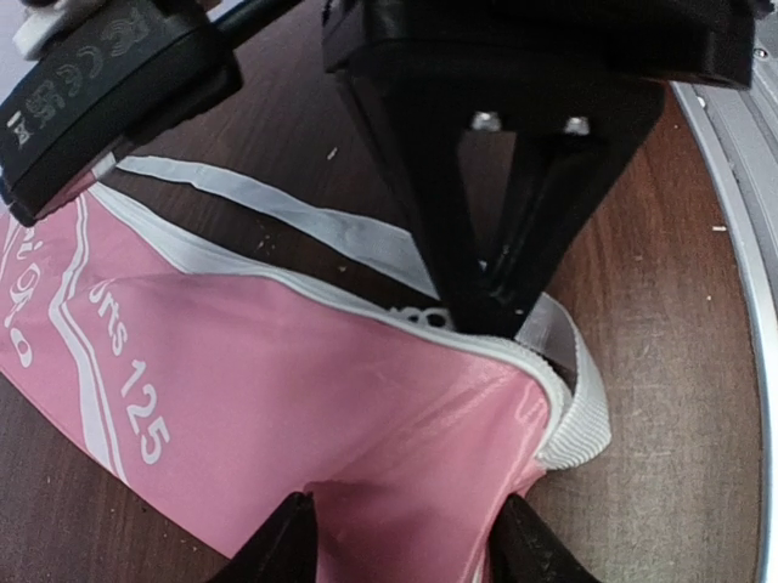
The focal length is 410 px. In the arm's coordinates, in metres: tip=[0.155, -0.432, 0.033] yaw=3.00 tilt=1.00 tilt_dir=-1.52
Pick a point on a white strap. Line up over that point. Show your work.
White strap: pixel (379, 245)
Spot straight below the gripper: (403, 515)
Offset right in the image ~ -0.014 m
Offset up in the image ~ 0.101 m
Image right, in the arm's axes = (cos(yaw), sin(yaw)) = (cos(3.00), sin(3.00)) = (-0.990, 0.141)
Image up, in the arm's axes = (-sin(yaw), cos(yaw)) = (-0.141, -0.990)
Move = offset right * image right + offset up * image up = -0.014 * (-0.990, 0.141) + 0.101 * (-0.141, -0.990) = (0.000, -0.102) m
New position = tip + move = (0.155, -0.432) + (0.000, -0.102) = (0.155, -0.534) m
Distance to move = sqrt(0.000**2 + (-0.102)**2) = 0.102 m
Lined up already (within 0.02 m)? 0.102 >= 0.02, so no
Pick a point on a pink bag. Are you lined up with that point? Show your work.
Pink bag: pixel (231, 383)
Spot straight below the gripper: (403, 515)
Offset right in the image ~ -0.061 m
Offset up in the image ~ 0.041 m
Image right, in the arm's axes = (cos(yaw), sin(yaw)) = (cos(3.00), sin(3.00)) = (-0.990, 0.141)
Image up, in the arm's axes = (-sin(yaw), cos(yaw)) = (-0.141, -0.990)
Move = offset right * image right + offset up * image up = -0.061 * (-0.990, 0.141) + 0.041 * (-0.141, -0.990) = (0.055, -0.049) m
New position = tip + move = (0.155, -0.432) + (0.055, -0.049) = (0.210, -0.481) m
Distance to move = sqrt(0.055**2 + (-0.049)**2) = 0.074 m
Lined up (within 0.02 m)? 0.074 >= 0.02, so no
